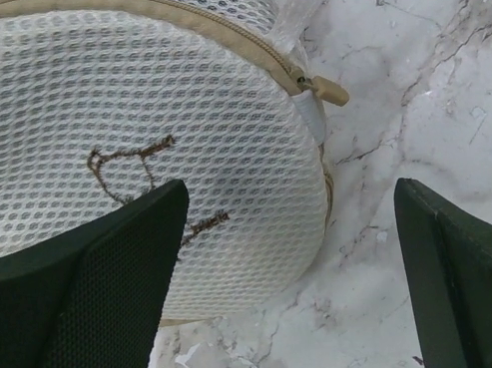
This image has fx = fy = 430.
Centering the tool tip on the laundry bag at pixel <121, 81> calls for a sideways translation of 5.7 centimeters to the left.
The gripper's remaining advance to be level with the laundry bag at pixel <121, 81> is 2.6 centimeters.
